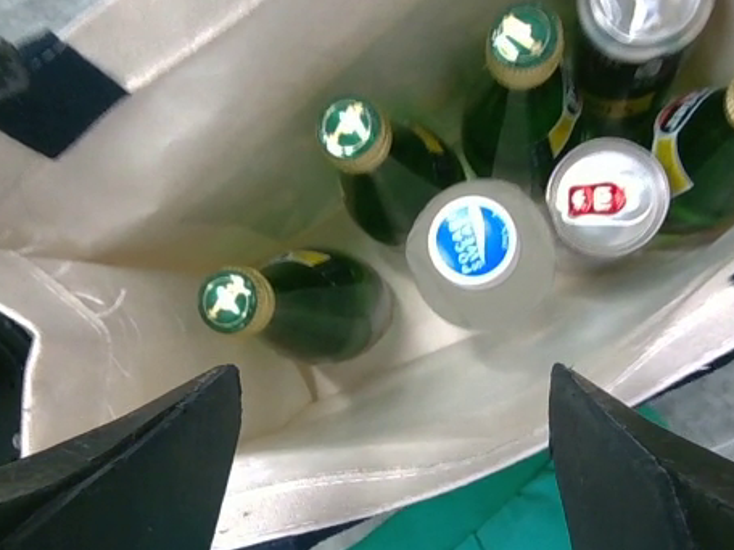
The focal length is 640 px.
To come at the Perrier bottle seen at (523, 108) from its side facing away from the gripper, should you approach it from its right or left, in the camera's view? Right.
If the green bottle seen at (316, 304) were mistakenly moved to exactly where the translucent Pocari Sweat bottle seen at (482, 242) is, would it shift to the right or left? Right.
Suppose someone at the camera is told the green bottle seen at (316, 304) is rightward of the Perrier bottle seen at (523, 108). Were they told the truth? No.
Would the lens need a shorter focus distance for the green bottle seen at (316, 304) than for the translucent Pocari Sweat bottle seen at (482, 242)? No.
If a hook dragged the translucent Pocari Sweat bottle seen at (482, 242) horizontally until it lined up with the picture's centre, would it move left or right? Left.
